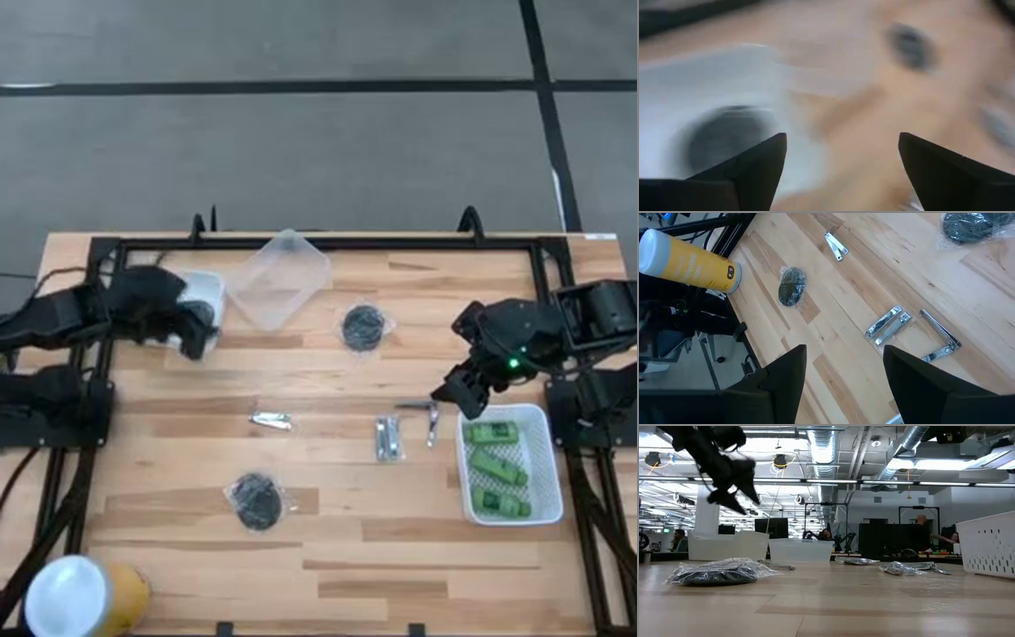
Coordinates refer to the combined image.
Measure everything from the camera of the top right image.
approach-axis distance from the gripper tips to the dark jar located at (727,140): 3.6in
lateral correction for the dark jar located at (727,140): Left
